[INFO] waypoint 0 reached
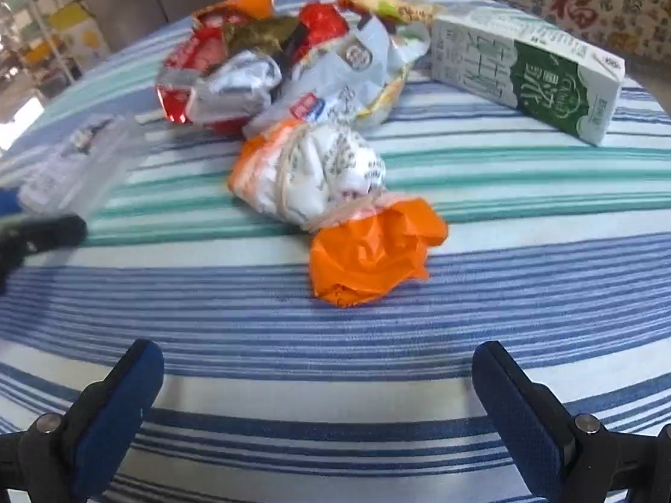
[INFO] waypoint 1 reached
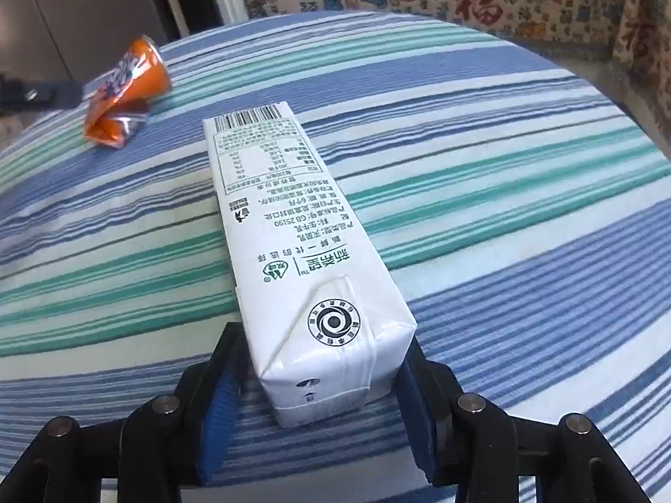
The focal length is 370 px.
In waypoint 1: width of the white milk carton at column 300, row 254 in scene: 0.04 m
